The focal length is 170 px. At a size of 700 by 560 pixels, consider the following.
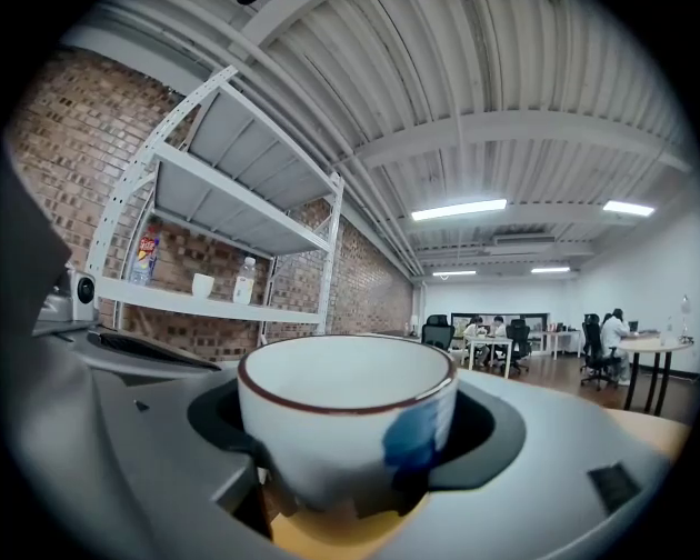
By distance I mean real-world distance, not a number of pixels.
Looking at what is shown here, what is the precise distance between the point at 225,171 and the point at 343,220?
4.780 feet

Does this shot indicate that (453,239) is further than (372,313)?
Yes

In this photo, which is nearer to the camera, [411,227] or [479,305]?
[411,227]

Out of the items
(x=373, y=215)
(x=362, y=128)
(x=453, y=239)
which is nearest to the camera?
(x=362, y=128)

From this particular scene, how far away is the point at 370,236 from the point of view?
269.3 centimetres

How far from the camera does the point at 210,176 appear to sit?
39.1 centimetres

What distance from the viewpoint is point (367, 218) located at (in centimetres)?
261.9

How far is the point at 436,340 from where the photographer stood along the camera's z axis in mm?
1954

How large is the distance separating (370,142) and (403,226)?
5.321ft

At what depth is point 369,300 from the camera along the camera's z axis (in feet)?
8.675

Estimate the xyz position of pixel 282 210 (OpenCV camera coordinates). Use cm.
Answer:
(-55.5, -57.7, 127.9)

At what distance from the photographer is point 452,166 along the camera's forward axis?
160.8 cm

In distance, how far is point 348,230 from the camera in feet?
7.106

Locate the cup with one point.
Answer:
[345, 426]

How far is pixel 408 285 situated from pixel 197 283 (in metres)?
4.804

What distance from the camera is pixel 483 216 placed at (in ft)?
7.013

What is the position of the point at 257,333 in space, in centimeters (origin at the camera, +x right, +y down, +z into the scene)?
(-70.7, 41.1, 115.2)

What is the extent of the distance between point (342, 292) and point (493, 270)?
4.027 meters
